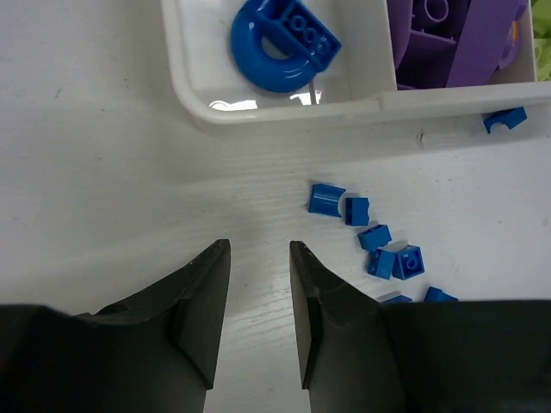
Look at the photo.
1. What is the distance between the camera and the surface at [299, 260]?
Maybe 118mm.
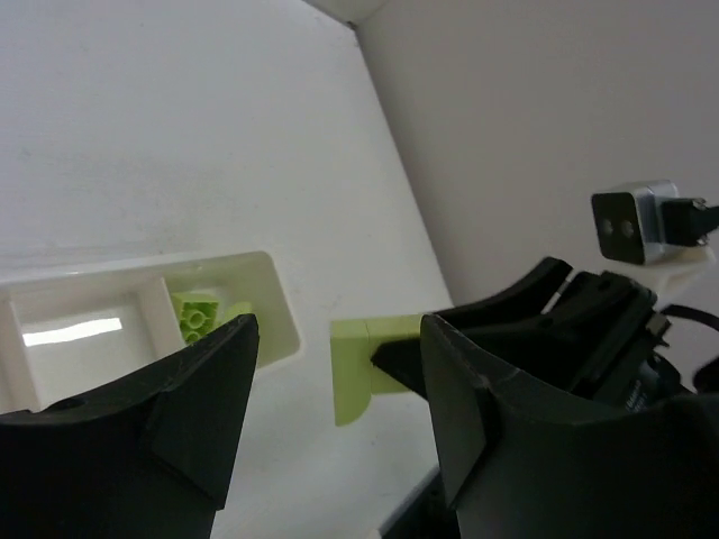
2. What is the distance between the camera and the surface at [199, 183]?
Maybe 402mm.
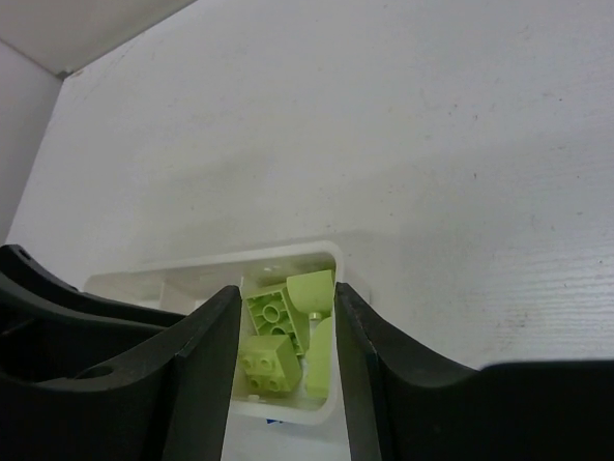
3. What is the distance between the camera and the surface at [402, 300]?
Maybe 265mm.
